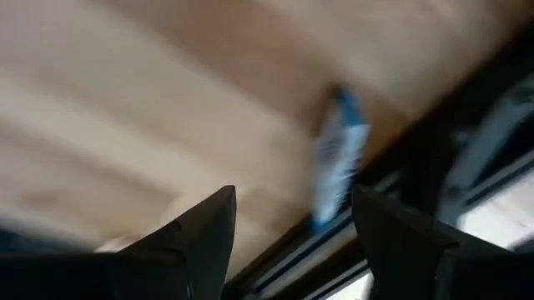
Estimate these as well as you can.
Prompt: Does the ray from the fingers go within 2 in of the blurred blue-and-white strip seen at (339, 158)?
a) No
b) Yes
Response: b

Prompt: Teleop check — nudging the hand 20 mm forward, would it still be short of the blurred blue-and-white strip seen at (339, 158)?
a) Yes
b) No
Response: a

